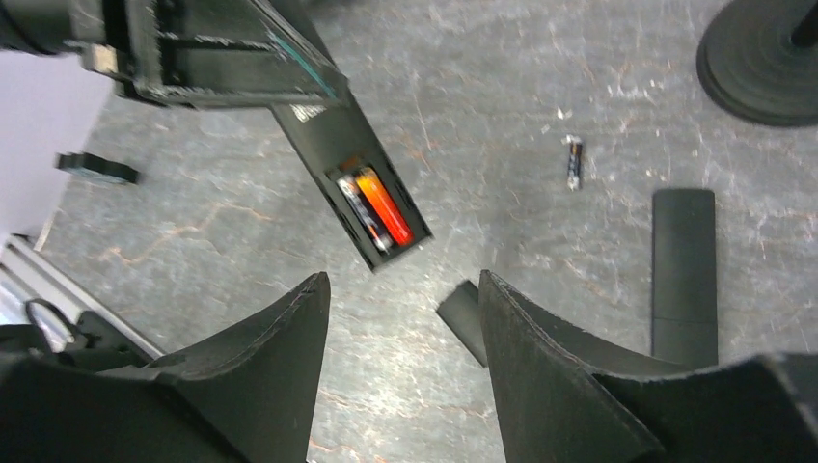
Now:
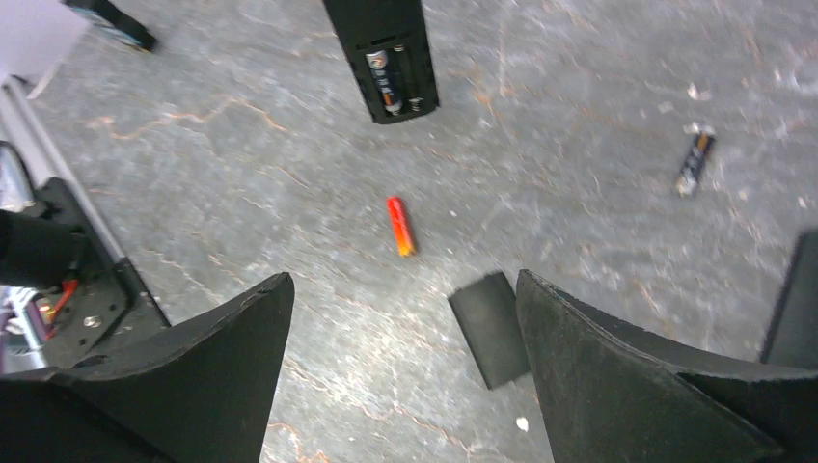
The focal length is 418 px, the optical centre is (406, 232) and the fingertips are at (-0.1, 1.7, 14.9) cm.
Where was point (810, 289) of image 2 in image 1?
[669, 230]
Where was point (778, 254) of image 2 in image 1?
[644, 212]
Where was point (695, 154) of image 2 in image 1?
[572, 159]
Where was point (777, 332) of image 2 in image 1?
[655, 265]
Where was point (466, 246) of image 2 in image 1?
[437, 269]
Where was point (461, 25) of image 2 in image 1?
[384, 102]
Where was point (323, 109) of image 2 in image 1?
[297, 194]
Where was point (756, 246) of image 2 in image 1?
[629, 210]
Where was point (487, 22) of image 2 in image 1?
[402, 96]
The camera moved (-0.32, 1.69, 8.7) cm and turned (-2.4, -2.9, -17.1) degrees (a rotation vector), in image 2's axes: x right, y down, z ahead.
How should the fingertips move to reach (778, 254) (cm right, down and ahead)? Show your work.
Same point in image 1: (644, 212)
Lens distortion: small
With the camera's turn undone = (644, 212) rotated by (2.4, 2.9, 17.1) degrees = (670, 270)
Shift in x = 670 − 778 = -108 px
Pixels from centre = 670 − 406 = 264 px
Depth = (focal length × move right − pixels from centre × move ahead) / shift = (418 × (-0.32) − 264 × 8.7) / (-108) = (-133.76 − 2296.8) / (-108) = -2430.56 / (-108) = 22.5 cm
Right of the camera ≈ 20.3 cm
Down from the camera ≈ 1.2 cm
From the fingertips = (right, down, depth) − fingertips = (20.3, 1.2, 22.5) − (-0.1, 1.7, 14.9) = (20.4, -0.5, 7.6) cm
Between the fingers? no
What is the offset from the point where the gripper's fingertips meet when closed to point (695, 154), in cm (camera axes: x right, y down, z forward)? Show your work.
Same point in image 1: (572, 159)
Lens distortion: small
With the camera's turn undone = (572, 159) rotated by (2.4, 2.9, 17.1) degrees = (615, 196)
Shift in x = 615 − 695 = -80 px
Pixels from centre = 615 − 406 = 209 px
Depth = (focal length × move right − pixels from centre × move ahead) / shift = (418 × (-0.32) − 209 × 8.7) / (-80) = (-133.76 − 1818.3) / (-80) = -1952.06 / (-80) = 24.4 cm
Right of the camera = (x − centre x) × depth / focal length = (695 − 406) × 24.4 / 418 = 16.9 cm
Down from the camera = (y − centre y) × depth / focal length = (154 − 232) × 24.4 / 418 = -4.6 cm
From the fingertips = (right, down, depth) − fingertips = (16.9, -4.6, 24.4) − (-0.1, 1.7, 14.9) = (17.0, -6.3, 9.5) cm
Between the fingers? no
